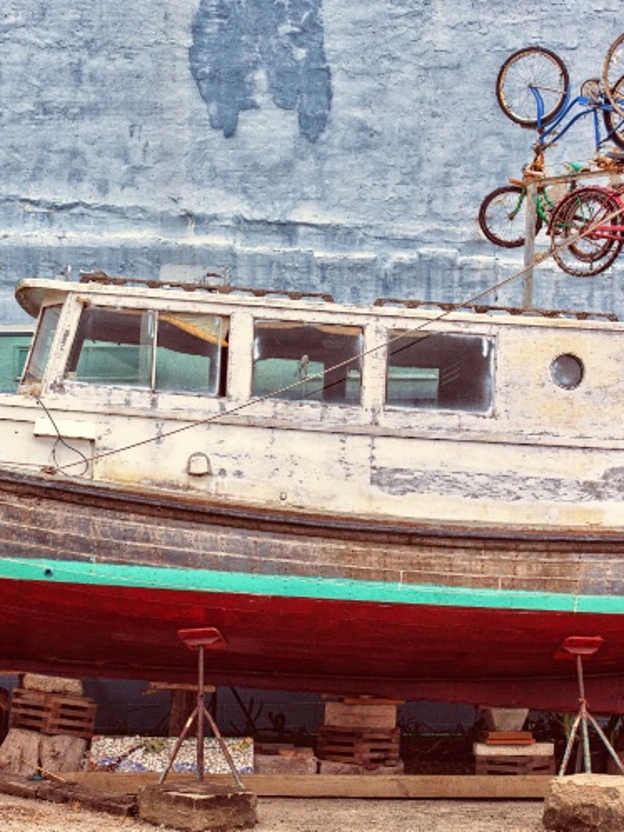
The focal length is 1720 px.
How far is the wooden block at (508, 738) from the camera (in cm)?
1219.5
